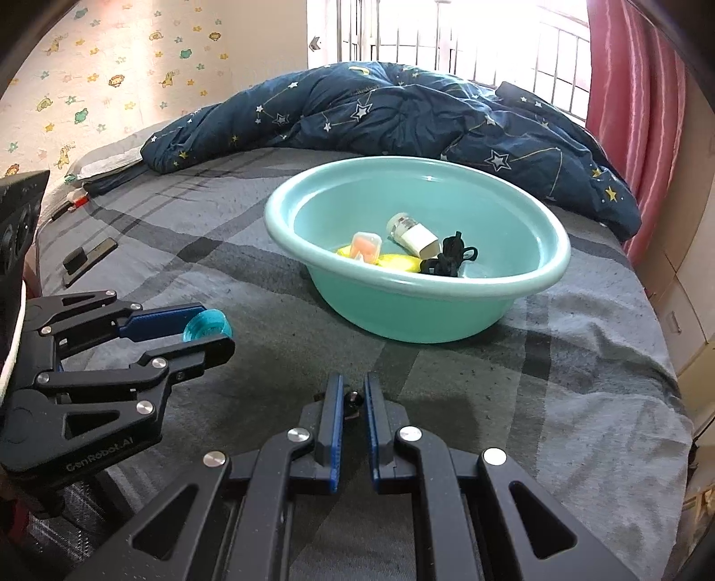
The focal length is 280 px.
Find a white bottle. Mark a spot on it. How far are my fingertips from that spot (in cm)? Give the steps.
Where the fingertips would meet: pixel (355, 385), depth ~ 12.9 cm
White bottle: pixel (413, 235), depth ~ 29.1 cm
Ahead = object depth - fingertip depth = 29.1 - 12.9 = 16.2 cm
Right of the fingertips ~ 6.5 cm
Down from the fingertips ~ -11.9 cm
Total distance = sqrt(ahead**2 + right**2 + down**2) = sqrt(16.2**2 + 6.5**2 + (-11.9)**2) = 21.1 cm
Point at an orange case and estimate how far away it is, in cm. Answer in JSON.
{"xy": [367, 246], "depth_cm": 27.2}
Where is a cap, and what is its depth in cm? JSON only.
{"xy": [206, 323], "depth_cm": 15.0}
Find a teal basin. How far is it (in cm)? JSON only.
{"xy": [415, 313], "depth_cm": 17.4}
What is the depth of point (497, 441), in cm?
15.4
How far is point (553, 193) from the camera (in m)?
0.43
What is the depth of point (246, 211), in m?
0.41
